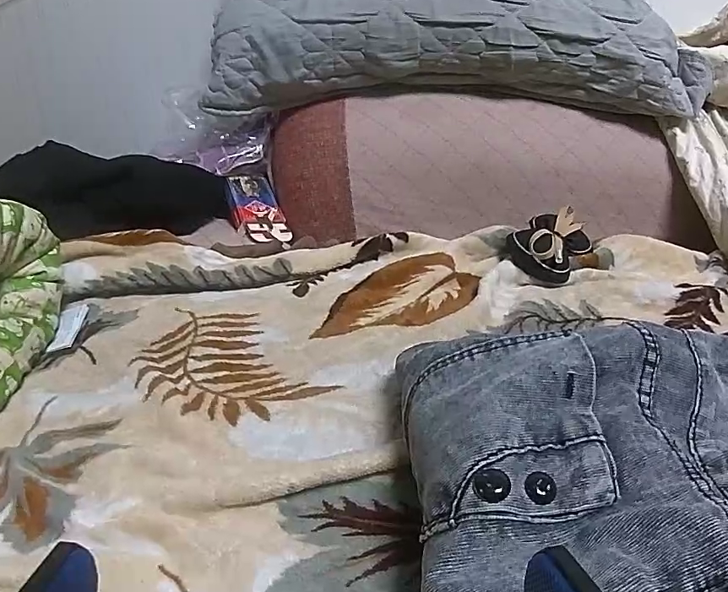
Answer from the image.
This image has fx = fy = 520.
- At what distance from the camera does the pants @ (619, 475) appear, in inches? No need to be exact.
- Around 7 in.
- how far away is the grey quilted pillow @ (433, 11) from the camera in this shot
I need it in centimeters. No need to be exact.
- Around 55 cm.
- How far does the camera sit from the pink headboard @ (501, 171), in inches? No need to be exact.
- Around 23 in.
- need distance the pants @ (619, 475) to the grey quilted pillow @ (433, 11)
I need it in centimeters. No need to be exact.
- Around 55 cm.
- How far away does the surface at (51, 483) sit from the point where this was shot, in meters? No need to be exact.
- Around 0.26 m.
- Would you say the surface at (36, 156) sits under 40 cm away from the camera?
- No.
